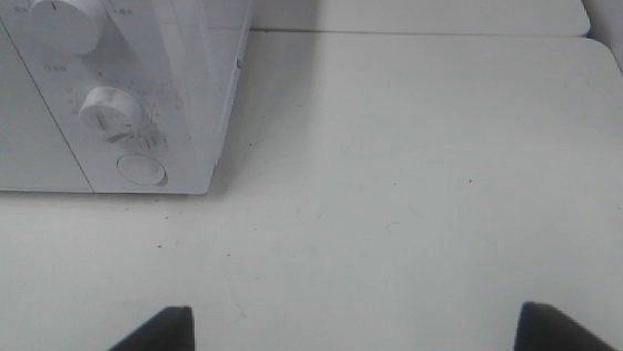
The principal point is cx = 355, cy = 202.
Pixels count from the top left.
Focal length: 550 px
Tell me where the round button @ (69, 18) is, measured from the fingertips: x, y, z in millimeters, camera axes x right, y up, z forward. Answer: (-157, 130, 187)
